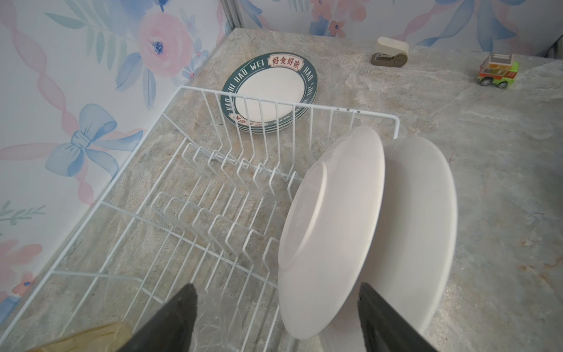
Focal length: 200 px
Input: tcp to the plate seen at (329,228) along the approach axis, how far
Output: ~4.9 cm
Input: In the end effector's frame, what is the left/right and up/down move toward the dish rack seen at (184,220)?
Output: 16.1 cm left, then 12.9 cm down
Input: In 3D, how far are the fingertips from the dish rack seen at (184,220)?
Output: ~30.5 cm
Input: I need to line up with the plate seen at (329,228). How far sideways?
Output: 3.9 cm right
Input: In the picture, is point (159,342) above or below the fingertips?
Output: below
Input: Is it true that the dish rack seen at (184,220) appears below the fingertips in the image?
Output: no
